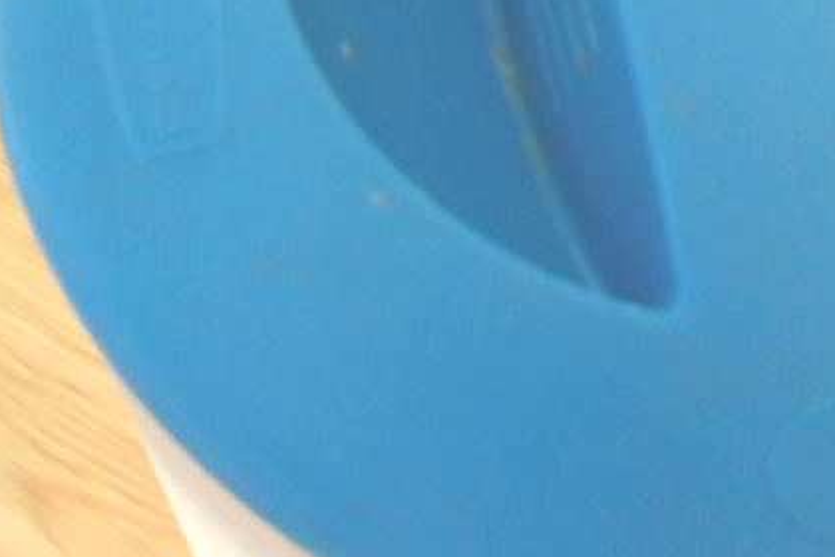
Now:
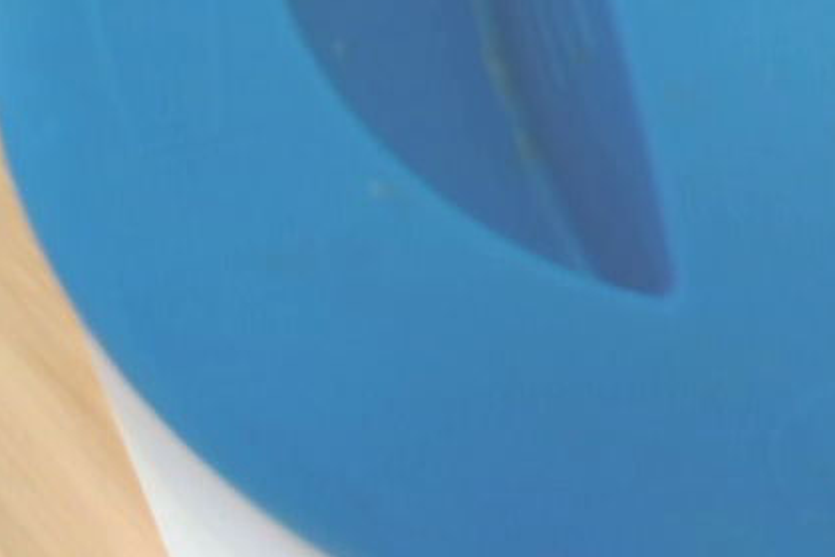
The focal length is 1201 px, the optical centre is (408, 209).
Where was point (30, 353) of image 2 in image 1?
[63, 521]
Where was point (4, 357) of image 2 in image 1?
[35, 531]
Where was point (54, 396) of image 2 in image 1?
out of view
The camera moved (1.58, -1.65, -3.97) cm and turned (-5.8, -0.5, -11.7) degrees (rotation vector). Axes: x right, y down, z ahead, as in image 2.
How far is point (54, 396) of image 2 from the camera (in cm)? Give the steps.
Match in image 1: out of view, so can't triangulate
Depth by eye ~ 49.8 cm
